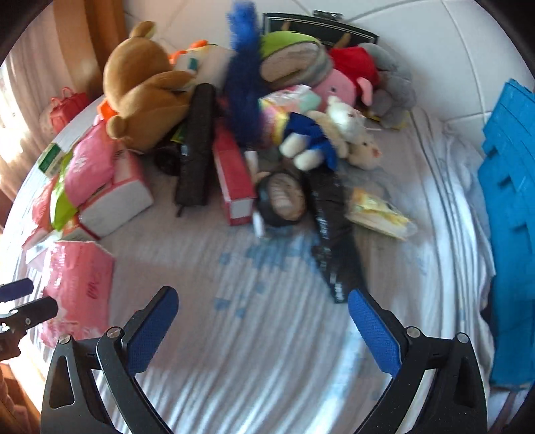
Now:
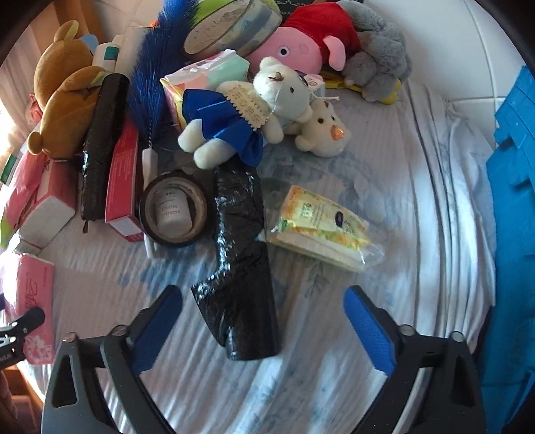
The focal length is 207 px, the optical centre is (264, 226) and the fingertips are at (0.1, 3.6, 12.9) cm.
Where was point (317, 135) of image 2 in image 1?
[363, 154]
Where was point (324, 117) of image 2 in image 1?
[367, 141]
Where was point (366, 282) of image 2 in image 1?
[405, 250]
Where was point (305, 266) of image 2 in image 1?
[369, 238]
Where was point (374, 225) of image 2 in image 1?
[405, 214]
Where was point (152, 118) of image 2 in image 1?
[252, 128]
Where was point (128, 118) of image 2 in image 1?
[221, 125]
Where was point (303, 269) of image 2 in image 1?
[369, 240]
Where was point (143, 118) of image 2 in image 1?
[245, 126]
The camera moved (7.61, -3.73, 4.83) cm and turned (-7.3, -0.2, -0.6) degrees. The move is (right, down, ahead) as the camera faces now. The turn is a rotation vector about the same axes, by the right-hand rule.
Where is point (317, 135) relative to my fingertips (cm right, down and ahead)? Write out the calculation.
Match in image 1: (363, 154)
Lens distortion: too large to triangulate
Depth ≈ 15.9 cm
Right of the camera ≈ 4.4 cm
Down from the camera ≈ -7.7 cm
From the fingertips = (right, down, depth) − fingertips = (4.4, -7.7, 15.9) − (0.1, 3.6, 12.9) = (4.3, -11.3, 3.0) cm
Is that point where the fingertips would close? no
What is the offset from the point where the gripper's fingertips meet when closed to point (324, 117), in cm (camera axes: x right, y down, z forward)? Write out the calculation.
Match in image 1: (367, 141)
Lens distortion: too large to triangulate
Depth ≈ 15.8 cm
Right of the camera ≈ 5.3 cm
Down from the camera ≈ -9.6 cm
From the fingertips = (right, down, depth) − fingertips = (5.3, -9.6, 15.8) − (0.1, 3.6, 12.9) = (5.2, -13.2, 2.9) cm
Is that point where the fingertips would close? no
